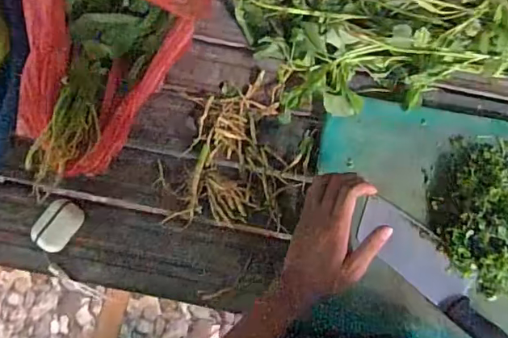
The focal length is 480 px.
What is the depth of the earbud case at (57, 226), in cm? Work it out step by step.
Edges: (75, 203), (38, 248)
Real span ≈ 7.2 cm
Span in the image = √((75 − 38)² + (248 − 203)²) = 58 px
Distance = focal length × real span / span in the image = 480 × 7.2 / 58 = 59.6 cm
